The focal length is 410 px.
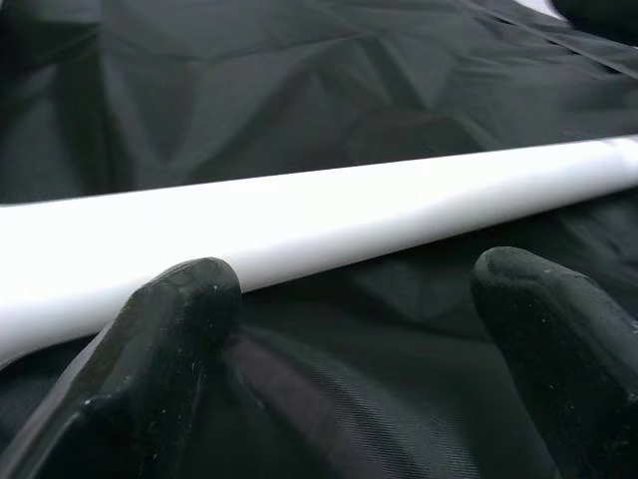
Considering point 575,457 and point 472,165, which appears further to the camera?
point 472,165

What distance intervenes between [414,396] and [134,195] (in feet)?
0.31

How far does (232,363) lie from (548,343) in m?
0.08

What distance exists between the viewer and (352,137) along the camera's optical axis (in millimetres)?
202

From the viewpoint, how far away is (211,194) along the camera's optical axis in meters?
0.12

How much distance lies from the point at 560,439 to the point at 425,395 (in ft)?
0.14

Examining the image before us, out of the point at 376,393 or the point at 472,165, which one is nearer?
the point at 376,393

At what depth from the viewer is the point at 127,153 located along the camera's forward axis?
0.17 meters

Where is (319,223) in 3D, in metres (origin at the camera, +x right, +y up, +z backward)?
(-0.001, 0.005, -0.123)

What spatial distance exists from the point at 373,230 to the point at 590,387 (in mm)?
79

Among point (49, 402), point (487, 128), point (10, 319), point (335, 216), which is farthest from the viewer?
point (487, 128)

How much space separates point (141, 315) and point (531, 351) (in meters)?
0.07

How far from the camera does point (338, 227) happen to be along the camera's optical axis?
0.412 ft

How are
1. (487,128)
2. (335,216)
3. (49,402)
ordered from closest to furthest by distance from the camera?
(49,402)
(335,216)
(487,128)

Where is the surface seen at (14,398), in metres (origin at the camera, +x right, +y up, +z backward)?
(-0.074, -0.038, -0.096)

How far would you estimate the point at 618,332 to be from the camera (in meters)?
0.06

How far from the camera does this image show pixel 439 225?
0.14m

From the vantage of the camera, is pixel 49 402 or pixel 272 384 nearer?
pixel 49 402

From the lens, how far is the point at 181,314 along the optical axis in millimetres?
72

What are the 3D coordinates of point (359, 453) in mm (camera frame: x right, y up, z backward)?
(8, -50, -95)

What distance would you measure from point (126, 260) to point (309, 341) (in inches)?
2.18

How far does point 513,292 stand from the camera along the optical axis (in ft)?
0.27

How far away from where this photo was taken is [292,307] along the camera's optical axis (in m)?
0.13
